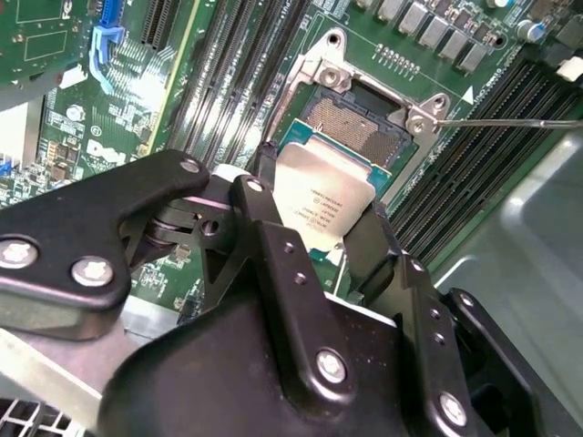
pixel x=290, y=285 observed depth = 8 cm
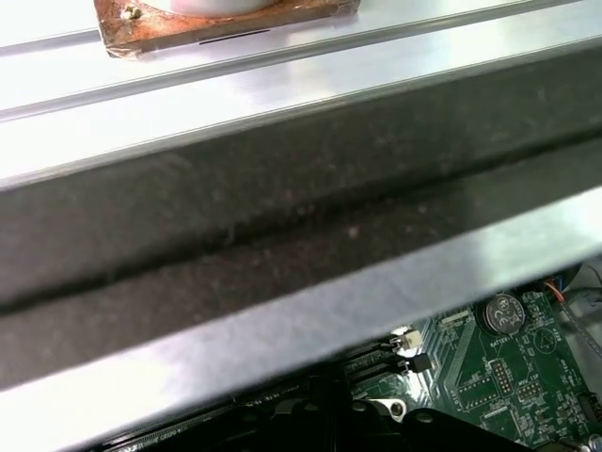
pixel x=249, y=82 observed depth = 23 cm
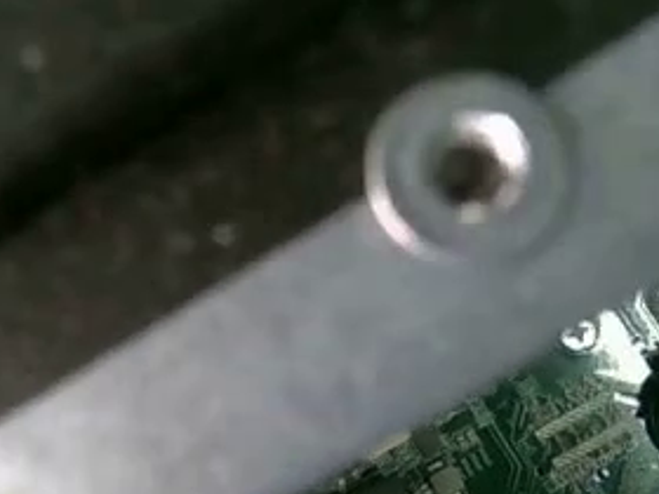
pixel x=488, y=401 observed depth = 17 cm
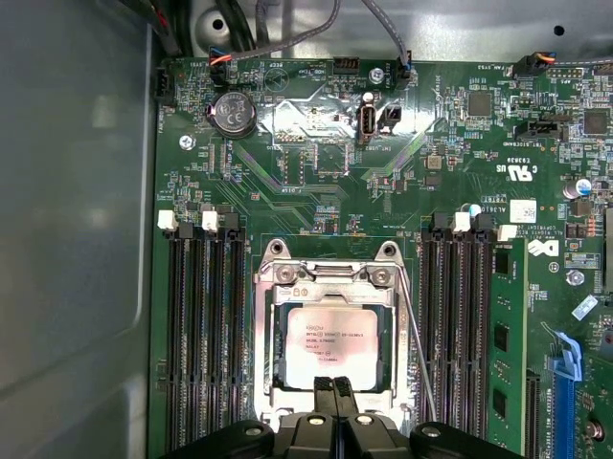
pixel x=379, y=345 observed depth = 18 cm
